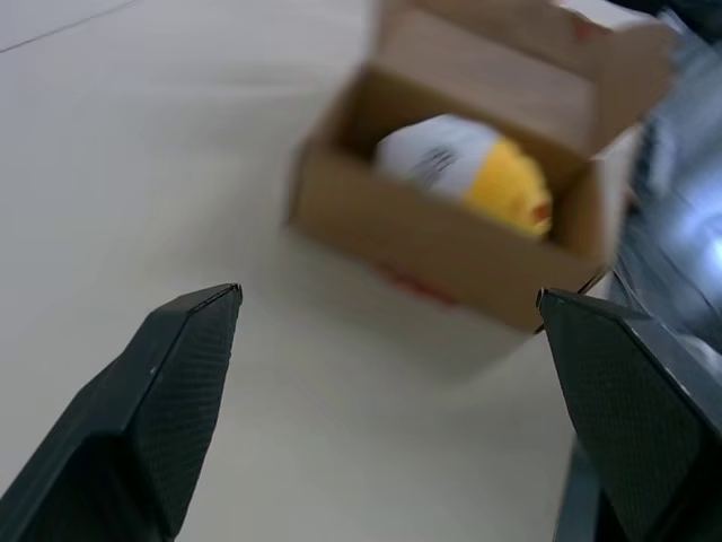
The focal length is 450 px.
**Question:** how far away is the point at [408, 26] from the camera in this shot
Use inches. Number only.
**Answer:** 11.1

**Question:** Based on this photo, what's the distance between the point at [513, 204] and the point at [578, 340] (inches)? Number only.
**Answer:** 5.7

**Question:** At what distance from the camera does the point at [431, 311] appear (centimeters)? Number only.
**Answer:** 23.0

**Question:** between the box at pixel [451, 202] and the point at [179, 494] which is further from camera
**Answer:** box at pixel [451, 202]

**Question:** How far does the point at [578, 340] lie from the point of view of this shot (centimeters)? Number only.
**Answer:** 8.6

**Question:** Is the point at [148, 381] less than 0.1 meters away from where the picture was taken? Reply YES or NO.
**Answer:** YES.

